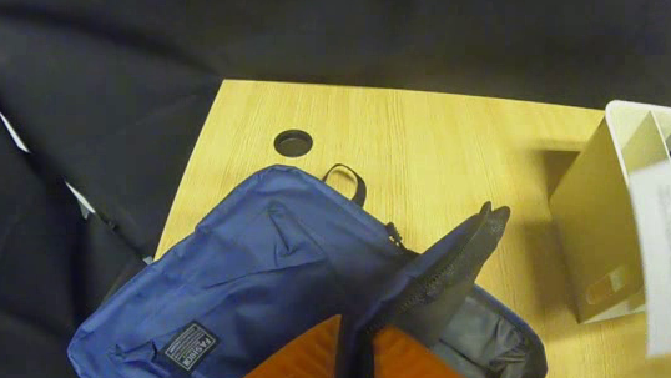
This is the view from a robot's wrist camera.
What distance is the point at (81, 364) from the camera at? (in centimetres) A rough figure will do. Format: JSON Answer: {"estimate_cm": 25}
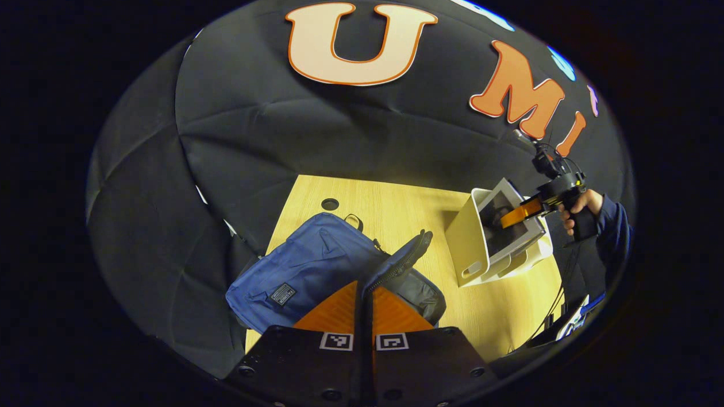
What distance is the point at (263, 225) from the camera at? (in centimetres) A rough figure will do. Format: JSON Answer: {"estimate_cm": 72}
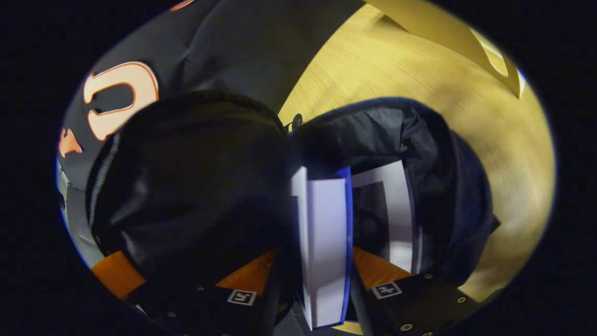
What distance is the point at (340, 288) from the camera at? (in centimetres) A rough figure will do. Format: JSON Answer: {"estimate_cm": 8}
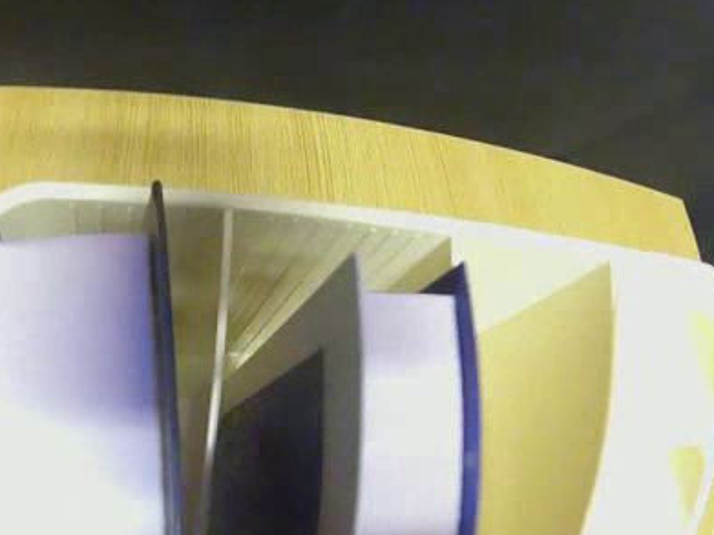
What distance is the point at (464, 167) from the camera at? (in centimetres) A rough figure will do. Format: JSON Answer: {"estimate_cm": 50}
